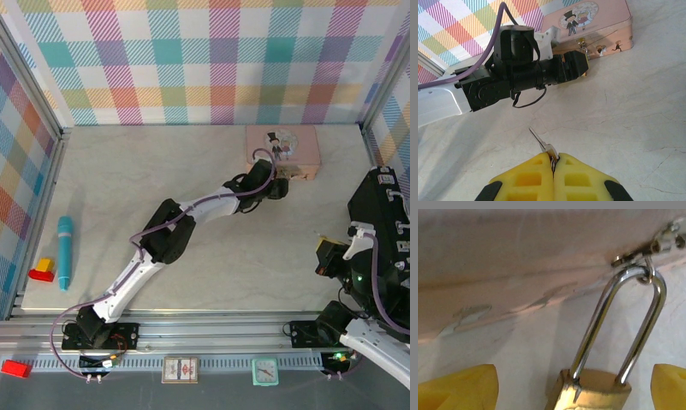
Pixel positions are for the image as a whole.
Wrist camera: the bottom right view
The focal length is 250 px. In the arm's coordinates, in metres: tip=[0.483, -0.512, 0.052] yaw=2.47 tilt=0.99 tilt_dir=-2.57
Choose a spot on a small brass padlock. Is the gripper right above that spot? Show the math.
Small brass padlock: at (585, 407)
Where the gripper would land: (574, 377)
Gap right in the picture ≈ 0.004 m
Gap up in the picture ≈ -0.010 m
Picture right, in the arm's axes = (cos(yaw), sin(yaw)) = (cos(2.47), sin(2.47)) = (-0.783, 0.622)
Picture up, in the arm's axes = (-sin(yaw), cos(yaw)) = (-0.622, -0.783)
Move = gap right · picture right + gap up · picture up = 0.004 · (-0.783, 0.622) + (-0.010) · (-0.622, -0.783) = (0.003, 0.010) m
Goal = tip + move = (0.483, -0.512) + (0.003, 0.010) = (0.486, -0.502) m
Distance to move = √(0.003² + 0.010²) = 0.010 m
Lined up (within 0.02 m)? 0.010 < 0.02, so yes
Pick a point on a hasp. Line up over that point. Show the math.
Hasp: at (676, 236)
Where the gripper would land: (574, 377)
Gap right in the picture ≈ 0.007 m
Gap up in the picture ≈ 0.033 m
Picture right, in the arm's axes = (cos(yaw), sin(yaw)) = (cos(2.47), sin(2.47)) = (-0.783, 0.622)
Picture up, in the arm's axes = (-sin(yaw), cos(yaw)) = (-0.622, -0.783)
Move = gap right · picture right + gap up · picture up = 0.007 · (-0.783, 0.622) + 0.033 · (-0.622, -0.783) = (-0.026, -0.021) m
Goal = tip + move = (0.483, -0.512) + (-0.026, -0.021) = (0.457, -0.533) m
Distance to move = √((-0.026)² + (-0.021)²) = 0.033 m
Lined up before the move (within 0.02 m)? 0.033 ≥ 0.02, so no
